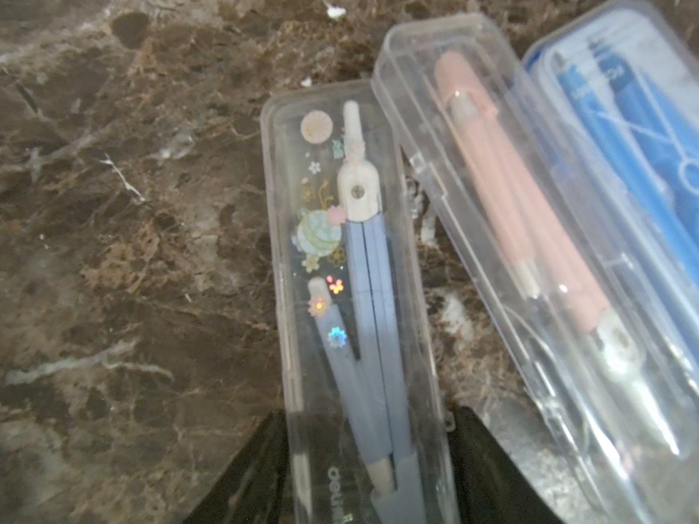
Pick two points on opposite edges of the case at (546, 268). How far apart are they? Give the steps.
Real size ≈ 4.6 cm
Opposite edges: (485, 302), (619, 229)
Size in the image = √((619 − 485)² + (302 − 229)²) = 153 px
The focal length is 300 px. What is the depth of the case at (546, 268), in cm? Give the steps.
Depth = focal length × real size ÷ size in the image = 300 × 4.6 ÷ 153 = 9.0 cm
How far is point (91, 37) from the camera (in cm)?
12.4
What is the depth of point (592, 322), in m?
0.089
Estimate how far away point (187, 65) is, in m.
0.120
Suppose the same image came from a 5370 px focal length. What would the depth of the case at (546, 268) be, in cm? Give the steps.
Depth = focal length × real size ÷ size in the image = 5370 × 4.6 ÷ 153 = 161.5 cm
